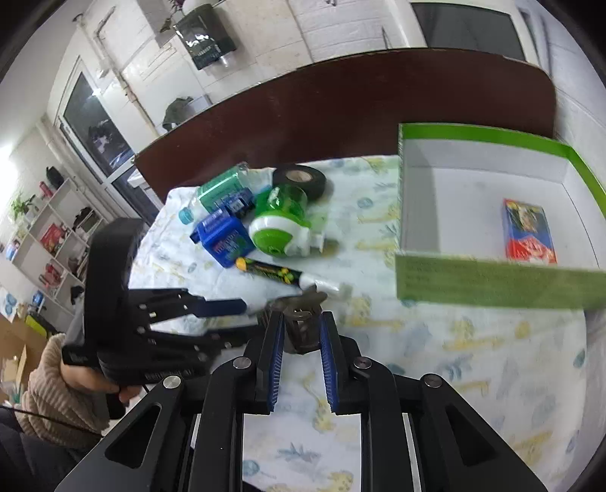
Prompt: How far is the point at [202, 326] from where the picture was taken?
Response: 0.244 meters

Prompt: How far does the point at [125, 267] lie from the point of view of this shot?
Response: 0.108 meters

Prompt: What's the depth of the point at [359, 302] in this frame?
Response: 0.200 meters

Prompt: Give me the depth of the point at [372, 64].
Response: 0.192 meters

Prompt: Between the point at [359, 302] and the point at [170, 343], how far is it?
Response: 0.160 meters

Prompt: In this picture, how far from the camera is the point at [170, 343]?
Response: 0.144 meters

Prompt: Estimate the distance that separates the point at [202, 326] and the point at [333, 246].
Response: 0.174 meters

